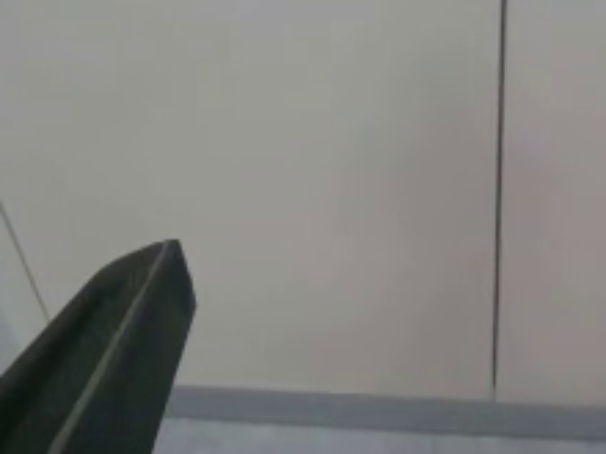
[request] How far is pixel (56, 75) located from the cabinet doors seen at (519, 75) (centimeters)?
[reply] 32.3
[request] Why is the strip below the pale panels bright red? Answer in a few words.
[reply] It isn't red; it's grey.
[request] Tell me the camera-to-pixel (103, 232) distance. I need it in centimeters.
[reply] 76.9
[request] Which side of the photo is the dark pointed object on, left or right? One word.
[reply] Left
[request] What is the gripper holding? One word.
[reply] Nothing
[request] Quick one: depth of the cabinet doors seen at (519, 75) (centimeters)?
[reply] 60.8
